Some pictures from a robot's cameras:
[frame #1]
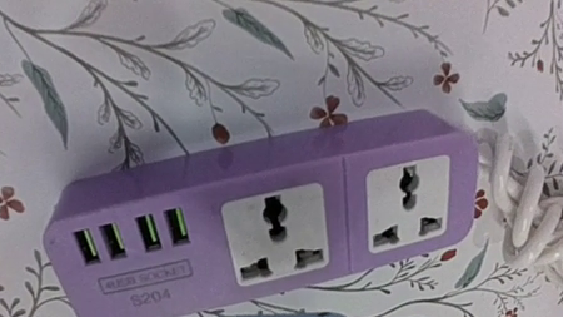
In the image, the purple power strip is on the left.
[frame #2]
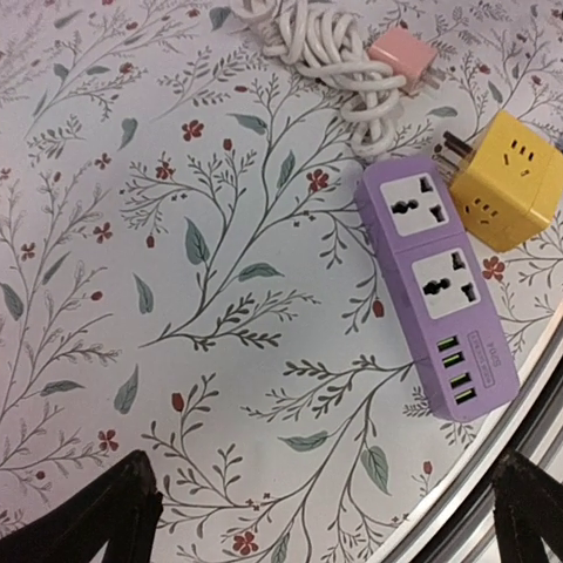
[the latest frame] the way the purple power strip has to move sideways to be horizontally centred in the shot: left.
